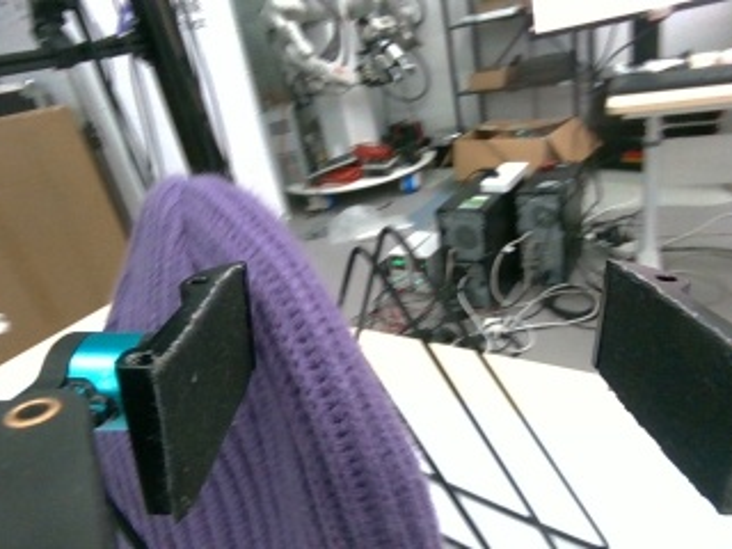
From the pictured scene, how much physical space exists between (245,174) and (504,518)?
2.261m

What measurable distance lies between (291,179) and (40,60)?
6.662 feet

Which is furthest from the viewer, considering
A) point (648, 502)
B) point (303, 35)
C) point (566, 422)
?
point (303, 35)

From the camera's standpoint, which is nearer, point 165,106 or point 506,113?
point 165,106

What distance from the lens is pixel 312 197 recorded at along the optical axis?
3044 millimetres

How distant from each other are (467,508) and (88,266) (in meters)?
1.940

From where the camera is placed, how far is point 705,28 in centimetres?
233.3

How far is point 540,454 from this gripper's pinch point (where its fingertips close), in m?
0.251

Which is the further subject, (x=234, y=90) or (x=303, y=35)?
(x=303, y=35)

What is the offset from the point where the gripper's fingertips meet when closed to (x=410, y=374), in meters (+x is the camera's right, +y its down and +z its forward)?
(0.028, 0.079, 0.314)

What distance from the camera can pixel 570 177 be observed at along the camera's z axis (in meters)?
1.672

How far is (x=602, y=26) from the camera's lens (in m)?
1.388

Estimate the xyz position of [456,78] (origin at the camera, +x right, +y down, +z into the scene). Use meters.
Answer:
(0.558, -1.209, 3.052)

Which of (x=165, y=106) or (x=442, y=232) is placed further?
(x=442, y=232)

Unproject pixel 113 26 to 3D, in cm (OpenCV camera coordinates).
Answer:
(-68.4, -67.2, 134.3)

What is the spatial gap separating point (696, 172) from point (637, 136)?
1.105m

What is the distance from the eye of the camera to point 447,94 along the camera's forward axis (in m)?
3.309

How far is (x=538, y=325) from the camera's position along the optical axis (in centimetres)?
156.9

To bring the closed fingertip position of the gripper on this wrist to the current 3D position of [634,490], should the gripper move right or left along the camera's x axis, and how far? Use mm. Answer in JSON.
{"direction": "right", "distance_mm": 143}

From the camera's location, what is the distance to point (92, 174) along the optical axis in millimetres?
1860

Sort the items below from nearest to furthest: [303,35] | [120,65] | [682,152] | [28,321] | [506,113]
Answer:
[120,65]
[682,152]
[28,321]
[303,35]
[506,113]

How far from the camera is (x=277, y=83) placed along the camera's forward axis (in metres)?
3.045

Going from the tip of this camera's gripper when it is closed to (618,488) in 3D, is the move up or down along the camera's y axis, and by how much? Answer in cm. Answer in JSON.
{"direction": "down", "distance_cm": 11.7}

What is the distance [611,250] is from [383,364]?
167.7 centimetres

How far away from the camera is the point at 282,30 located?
8.565 ft

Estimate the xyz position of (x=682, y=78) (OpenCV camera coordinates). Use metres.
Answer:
(0.751, -0.464, 1.157)

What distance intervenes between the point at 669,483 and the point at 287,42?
9.100 feet
